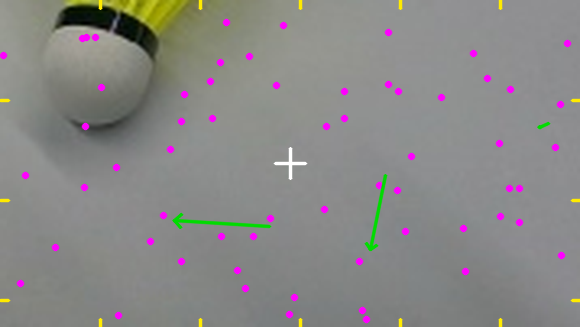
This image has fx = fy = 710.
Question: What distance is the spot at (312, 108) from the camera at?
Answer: 7.4 inches

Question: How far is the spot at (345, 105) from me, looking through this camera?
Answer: 7.5 inches

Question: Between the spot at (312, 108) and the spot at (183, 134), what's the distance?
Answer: 1.4 inches

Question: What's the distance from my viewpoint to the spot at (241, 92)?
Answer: 7.4 inches

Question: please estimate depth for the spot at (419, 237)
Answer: 6.7 inches

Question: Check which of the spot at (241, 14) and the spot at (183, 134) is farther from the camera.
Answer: the spot at (241, 14)

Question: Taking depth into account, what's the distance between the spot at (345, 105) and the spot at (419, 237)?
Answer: 1.6 inches

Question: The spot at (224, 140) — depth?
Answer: 7.0 inches

